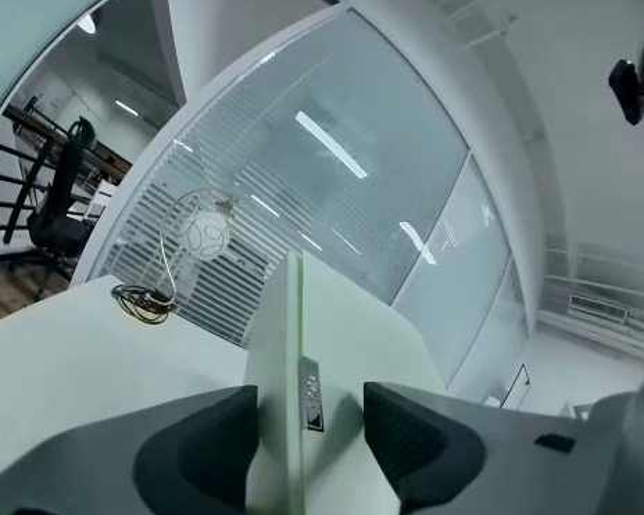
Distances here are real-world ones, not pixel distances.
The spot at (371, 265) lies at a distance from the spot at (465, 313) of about 0.880 m.
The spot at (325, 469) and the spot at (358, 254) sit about 0.779 m from each other.
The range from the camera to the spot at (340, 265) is 0.789 m.
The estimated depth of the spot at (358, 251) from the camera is 0.817 m.
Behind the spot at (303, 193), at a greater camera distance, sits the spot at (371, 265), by 0.139 m.
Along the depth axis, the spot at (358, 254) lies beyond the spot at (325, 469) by 0.760 m.
